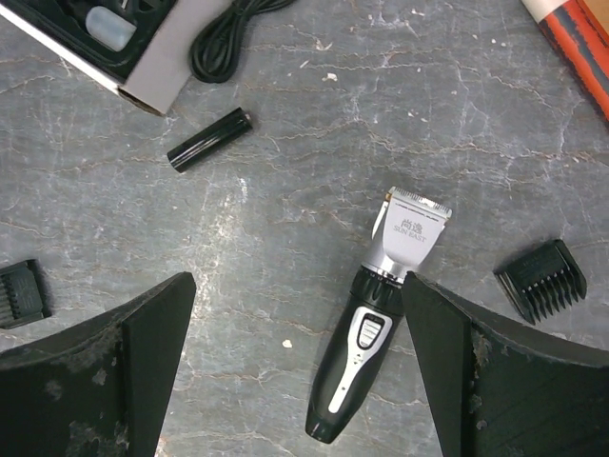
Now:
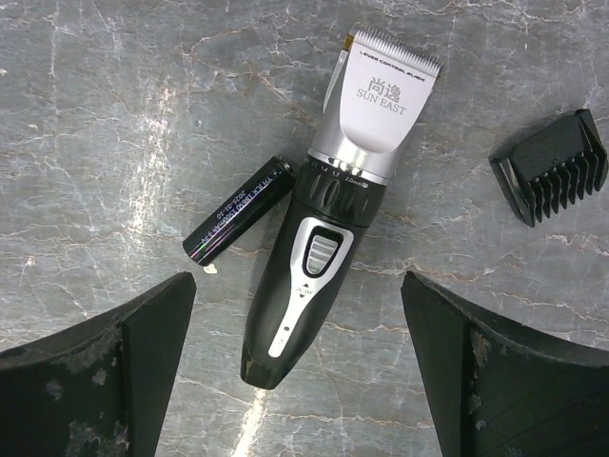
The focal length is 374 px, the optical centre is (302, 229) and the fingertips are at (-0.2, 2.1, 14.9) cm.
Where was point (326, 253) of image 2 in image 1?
[373, 332]
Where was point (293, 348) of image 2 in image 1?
[347, 407]
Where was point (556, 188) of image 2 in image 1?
[545, 294]
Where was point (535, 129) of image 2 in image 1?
[525, 252]
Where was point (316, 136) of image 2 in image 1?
[367, 253]
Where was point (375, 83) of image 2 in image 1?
[405, 222]
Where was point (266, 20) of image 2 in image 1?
[337, 181]
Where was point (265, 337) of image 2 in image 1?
[326, 396]
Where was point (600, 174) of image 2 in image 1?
[580, 286]
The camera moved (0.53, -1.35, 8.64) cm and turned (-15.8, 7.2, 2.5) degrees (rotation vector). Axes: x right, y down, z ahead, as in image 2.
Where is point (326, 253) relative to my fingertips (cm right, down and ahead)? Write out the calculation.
In image 1: (373, 332)
Lens distortion: small
Corrected for the turn = (373, 332) rotated by (15.8, -7.2, -2.5) degrees = (325, 224)
Disparity in y = 224 − 253 = -29 px
Pixels from centre = 224 − 229 = -5 px
Depth = (focal length × move down − pixels from centre × move ahead) ÷ disparity = (374 × (-1.35) − (-5) × 8.64) ÷ (-29) = (-504.9 − (-43.2)) ÷ (-29) = -461.7 ÷ (-29) = 15.9 cm
Right of the camera = (x − centre x) × depth ÷ focal length = (326 − 302) × 15.9 ÷ 374 = 1.0 cm
Down from the camera = (y − centre y) × depth ÷ focal length = (253 − 229) × 15.9 ÷ 374 = 1.0 cm
Offset = (right, down, depth) − fingertips = (1.0, 1.0, 15.9) − (-0.2, 2.1, 14.9) = (1.2, -1.1, 1.0) cm
Would the fingertips close on that exact spot? maybe
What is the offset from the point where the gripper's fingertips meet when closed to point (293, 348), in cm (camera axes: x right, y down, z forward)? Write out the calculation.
In image 1: (347, 407)
Lens distortion: small
Corrected for the turn = (347, 407) rotated by (15.8, -7.2, -2.5) degrees = (303, 291)
Disparity in y = 291 − 348 = -57 px
Pixels from centre = 291 − 229 = 62 px
Depth = (focal length × move down − pixels from centre × move ahead) ÷ disparity = (374 × (-1.35) − 62 × 8.64) ÷ (-57) = (-504.9 − 535.68) ÷ (-57) = -1040.58 ÷ (-57) = 18.3 cm
Right of the camera = (x − centre x) × depth ÷ focal length = (293 − 302) × 18.3 ÷ 374 = -0.4 cm
Down from the camera = (y − centre y) × depth ÷ focal length = (348 − 229) × 18.3 ÷ 374 = 5.8 cm
Offset = (right, down, depth) − fingertips = (-0.4, 5.8, 18.3) − (-0.2, 2.1, 14.9) = (-0.2, 3.7, 3.4) cm
Would the fingertips close on that exact spot? no
